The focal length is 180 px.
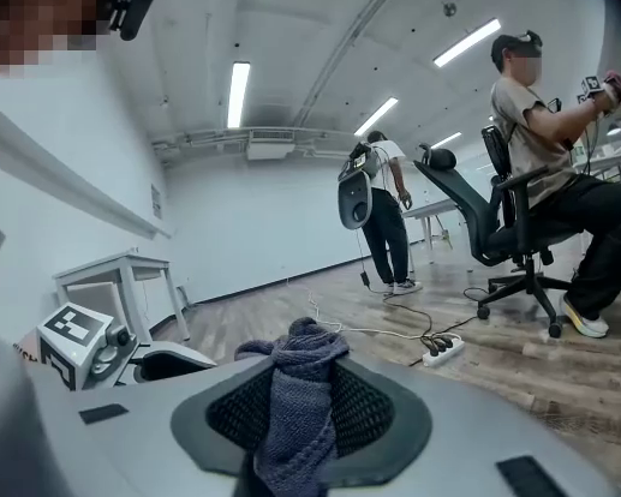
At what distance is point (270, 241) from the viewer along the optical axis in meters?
3.638

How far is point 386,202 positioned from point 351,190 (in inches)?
11.99

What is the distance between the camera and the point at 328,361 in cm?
8.3

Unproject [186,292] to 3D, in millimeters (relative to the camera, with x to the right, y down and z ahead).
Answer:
(-2328, 792, 2943)

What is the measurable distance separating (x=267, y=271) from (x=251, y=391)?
3600mm

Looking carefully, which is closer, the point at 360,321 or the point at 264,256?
the point at 360,321

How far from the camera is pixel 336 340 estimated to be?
0.094 meters

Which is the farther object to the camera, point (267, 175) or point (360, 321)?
point (267, 175)

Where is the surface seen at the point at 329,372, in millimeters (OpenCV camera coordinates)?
(11, 64, 82)

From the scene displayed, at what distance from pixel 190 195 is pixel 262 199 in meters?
1.467

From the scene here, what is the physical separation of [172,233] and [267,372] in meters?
3.936

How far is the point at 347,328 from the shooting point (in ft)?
3.603

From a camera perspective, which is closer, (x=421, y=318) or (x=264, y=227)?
(x=421, y=318)

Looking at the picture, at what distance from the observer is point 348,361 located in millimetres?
81

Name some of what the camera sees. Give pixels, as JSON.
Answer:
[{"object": "cloth", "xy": [300, 424]}]

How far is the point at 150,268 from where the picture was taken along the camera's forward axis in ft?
3.576

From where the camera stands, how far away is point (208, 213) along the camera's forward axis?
3.267 meters

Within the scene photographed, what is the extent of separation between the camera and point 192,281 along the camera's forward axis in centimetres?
301.5
